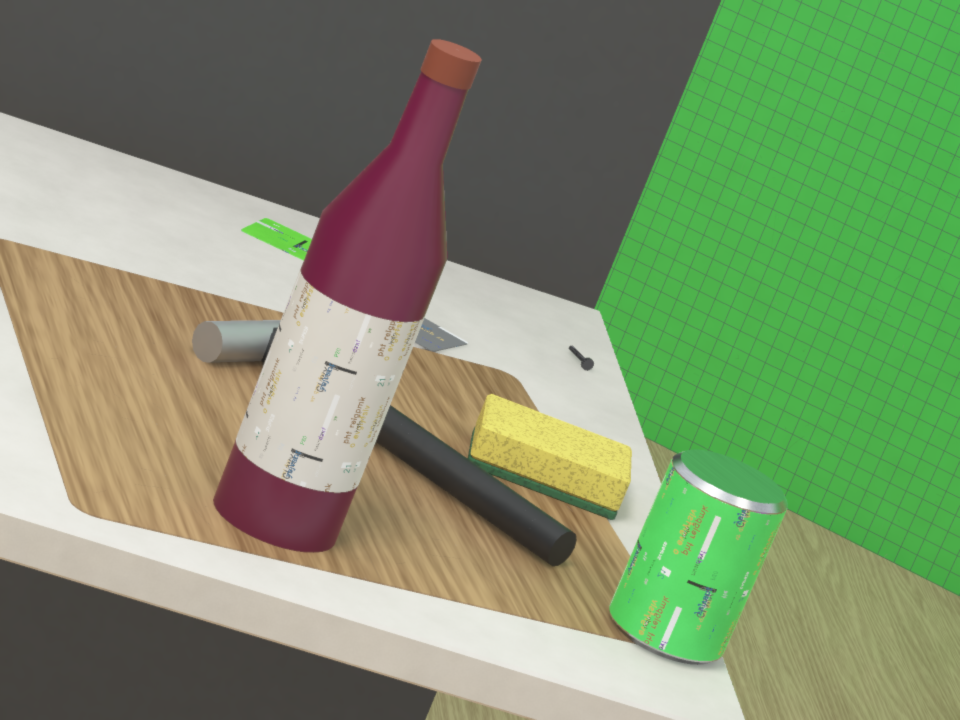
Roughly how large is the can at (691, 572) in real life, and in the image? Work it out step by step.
Real span ≈ 12.6 cm
Endpoints: (656, 654), (739, 461)
Span in the image = sqrt((739 - 656)^2 + (654 - 461)^2) = 210 px
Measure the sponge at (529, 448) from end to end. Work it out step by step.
Real span ≈ 10.6 cm
Endpoints: (474, 427), (628, 486)
Span in the image = sqrt((628 - 474)^2 + (486 - 427)^2) = 165 px
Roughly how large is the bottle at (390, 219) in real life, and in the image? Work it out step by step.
Real span ≈ 30.6 cm
Endpoints: (264, 541), (459, 45)
Span in the image = sqrt((459 - 264)^2 + (541 - 45)^2) = 533 px
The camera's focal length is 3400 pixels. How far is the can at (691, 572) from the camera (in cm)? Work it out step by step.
Distance = focal length * real span / span in the image = 3400 * 12.6 / 210 = 204.0 cm
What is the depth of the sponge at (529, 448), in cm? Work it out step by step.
Distance = focal length * real span / span in the image = 3400 * 10.6 / 165 = 218.4 cm
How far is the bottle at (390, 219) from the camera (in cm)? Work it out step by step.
Distance = focal length * real span / span in the image = 3400 * 30.6 / 533 = 195.2 cm
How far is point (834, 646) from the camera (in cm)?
404.6
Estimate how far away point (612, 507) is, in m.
2.192
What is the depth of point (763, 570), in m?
4.198
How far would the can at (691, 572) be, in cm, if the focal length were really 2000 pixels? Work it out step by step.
Distance = focal length * real span / span in the image = 2000 * 12.6 / 210 = 120.0 cm
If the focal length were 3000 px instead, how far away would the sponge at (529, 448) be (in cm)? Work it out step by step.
Distance = focal length * real span / span in the image = 3000 * 10.6 / 165 = 192.7 cm
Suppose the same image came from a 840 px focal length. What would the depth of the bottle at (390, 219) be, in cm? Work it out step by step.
Distance = focal length * real span / span in the image = 840 * 30.6 / 533 = 48.2 cm
